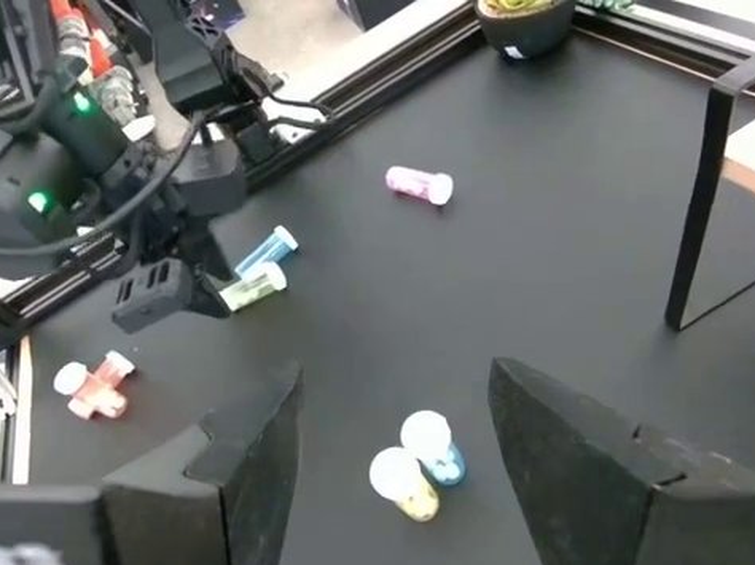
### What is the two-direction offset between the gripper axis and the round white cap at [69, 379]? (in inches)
The gripper should go 9.6 in left and 6.6 in down.

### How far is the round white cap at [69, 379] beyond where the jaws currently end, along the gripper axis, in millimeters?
About 282 mm, forward only.

